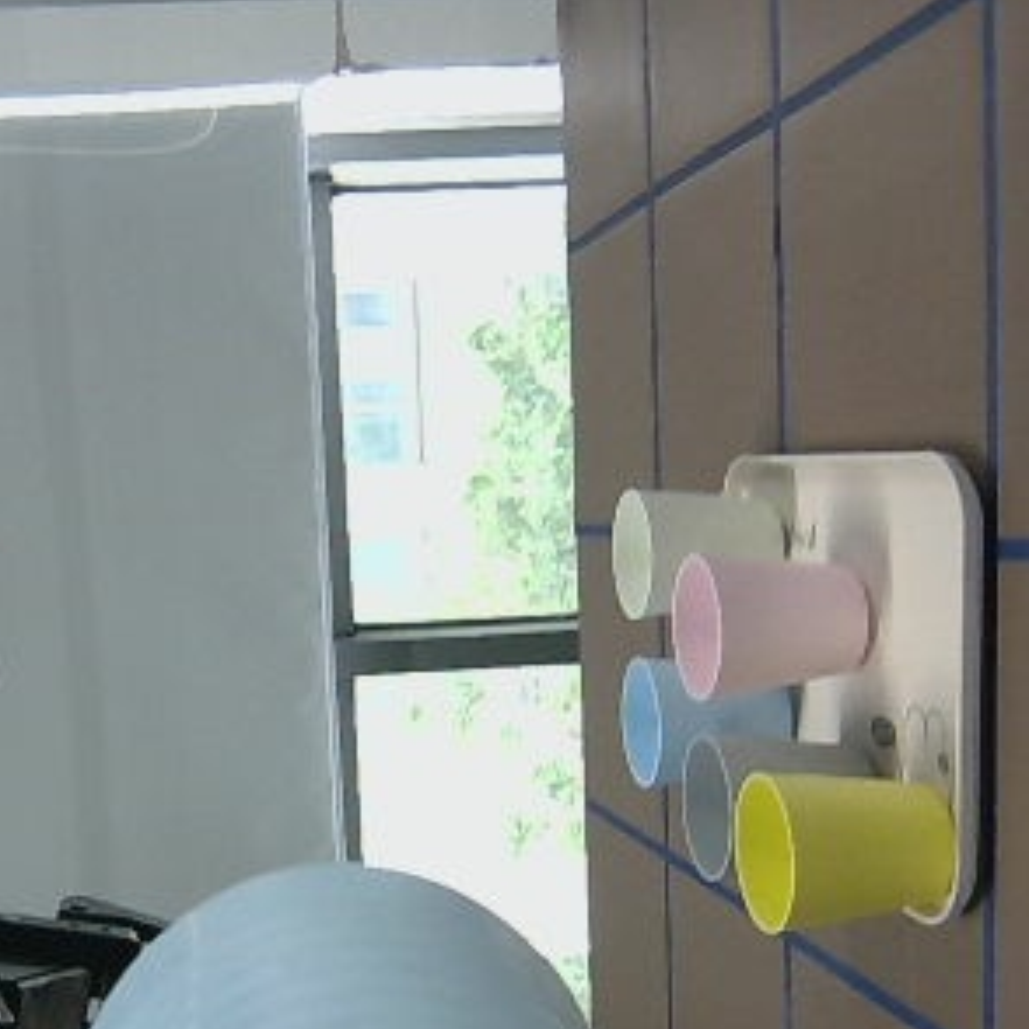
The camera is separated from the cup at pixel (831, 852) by 29 inches.
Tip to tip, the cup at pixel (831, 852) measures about 4 inches.
